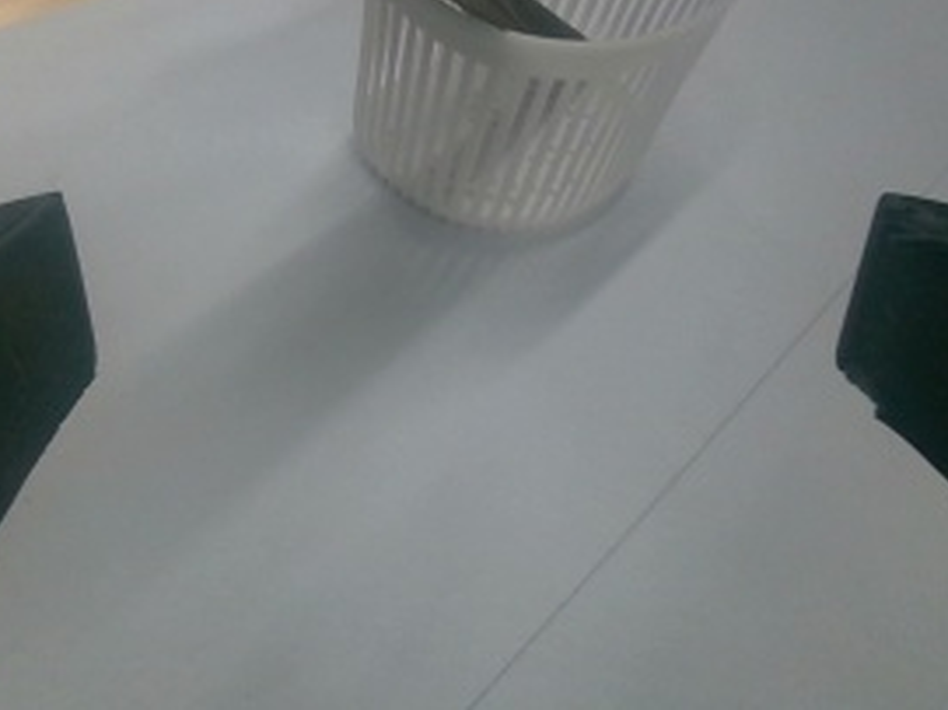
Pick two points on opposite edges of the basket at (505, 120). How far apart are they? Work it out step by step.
Actual size ≈ 10.7 cm
Opposite edges: (362, 50), (701, 50)
Size in pixels = 701 - 362 = 339 px
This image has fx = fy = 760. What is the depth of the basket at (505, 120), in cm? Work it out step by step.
Depth = focal length * actual size / size in pixels = 760 * 10.7 / 339 = 24.0 cm
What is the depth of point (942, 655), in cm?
22.3
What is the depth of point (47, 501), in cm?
20.5
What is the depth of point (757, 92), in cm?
36.2
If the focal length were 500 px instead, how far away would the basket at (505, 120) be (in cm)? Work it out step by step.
Depth = focal length * actual size / size in pixels = 500 * 10.7 / 339 = 15.8 cm
